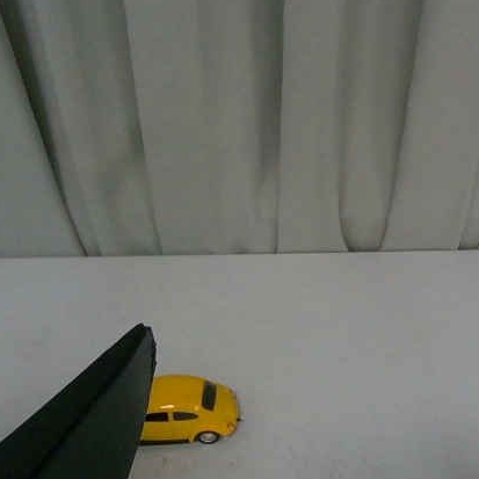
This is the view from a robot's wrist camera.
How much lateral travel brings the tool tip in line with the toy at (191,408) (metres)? Left by 0.08 m.
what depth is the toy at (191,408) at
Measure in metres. About 0.35 m.
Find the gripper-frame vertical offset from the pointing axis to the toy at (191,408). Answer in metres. Down by 0.22 m.
